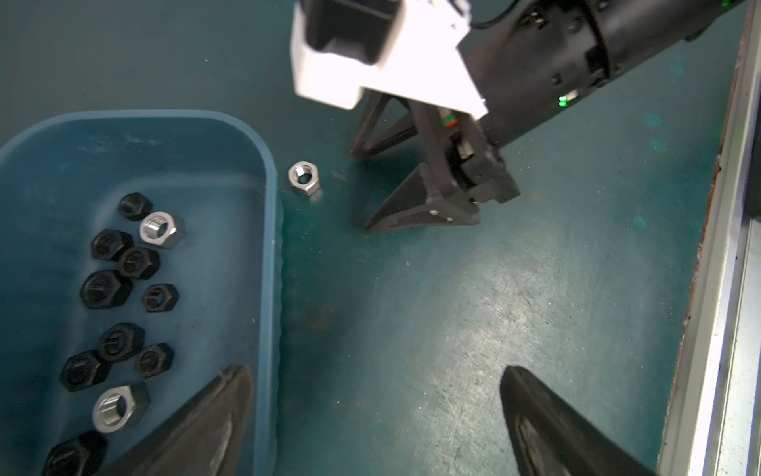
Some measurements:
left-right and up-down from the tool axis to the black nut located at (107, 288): left: 7.3 in, down: 1.1 in
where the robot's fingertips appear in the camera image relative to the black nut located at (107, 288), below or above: below
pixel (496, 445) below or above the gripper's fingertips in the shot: below
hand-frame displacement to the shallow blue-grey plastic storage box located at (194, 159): left: 5.3 in, up: 1.7 in, forward: 5.4 in
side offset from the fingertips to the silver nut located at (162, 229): left: 6.4 in
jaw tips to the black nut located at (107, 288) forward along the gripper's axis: 3.3 in
